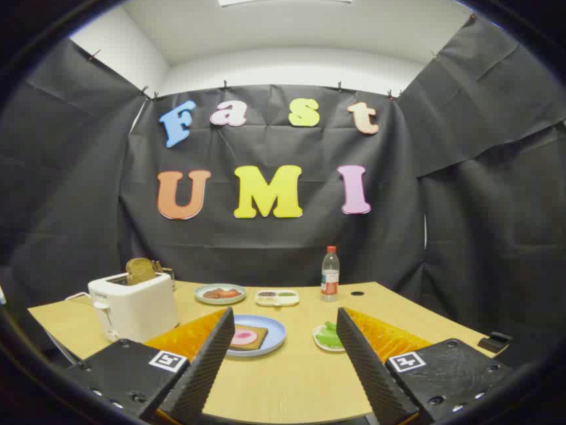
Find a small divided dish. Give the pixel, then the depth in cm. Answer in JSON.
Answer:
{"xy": [276, 297], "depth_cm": 71.9}

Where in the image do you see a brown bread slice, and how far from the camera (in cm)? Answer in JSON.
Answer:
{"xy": [139, 270], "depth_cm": 37.2}

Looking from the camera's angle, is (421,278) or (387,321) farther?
(421,278)

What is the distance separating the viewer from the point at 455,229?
0.736m

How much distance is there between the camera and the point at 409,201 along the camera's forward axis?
991mm

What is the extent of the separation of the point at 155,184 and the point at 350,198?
42.47 inches

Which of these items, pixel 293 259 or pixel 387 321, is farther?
pixel 293 259

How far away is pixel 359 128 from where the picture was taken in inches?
42.71

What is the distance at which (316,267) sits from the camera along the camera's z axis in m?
1.023

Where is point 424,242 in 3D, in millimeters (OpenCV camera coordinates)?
(759, 181, 949)

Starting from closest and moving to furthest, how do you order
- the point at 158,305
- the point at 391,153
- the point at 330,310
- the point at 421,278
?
the point at 158,305 → the point at 330,310 → the point at 421,278 → the point at 391,153

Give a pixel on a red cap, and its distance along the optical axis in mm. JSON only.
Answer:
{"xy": [332, 250], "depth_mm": 699}

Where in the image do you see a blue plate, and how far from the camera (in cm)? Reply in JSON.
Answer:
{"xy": [276, 336], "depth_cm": 40.7}

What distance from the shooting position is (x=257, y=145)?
3.619ft

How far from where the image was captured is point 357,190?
3.465 ft

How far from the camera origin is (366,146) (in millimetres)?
1072

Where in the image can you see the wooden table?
[288, 383]

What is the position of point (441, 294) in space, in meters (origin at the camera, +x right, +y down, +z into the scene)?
(0.787, 0.470, 0.751)

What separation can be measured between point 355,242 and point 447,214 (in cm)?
51.4

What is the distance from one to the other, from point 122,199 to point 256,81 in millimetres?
1199

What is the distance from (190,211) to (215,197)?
0.532 feet

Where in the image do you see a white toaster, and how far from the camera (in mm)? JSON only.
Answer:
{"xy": [133, 308], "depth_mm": 276}

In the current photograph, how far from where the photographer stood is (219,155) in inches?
43.29
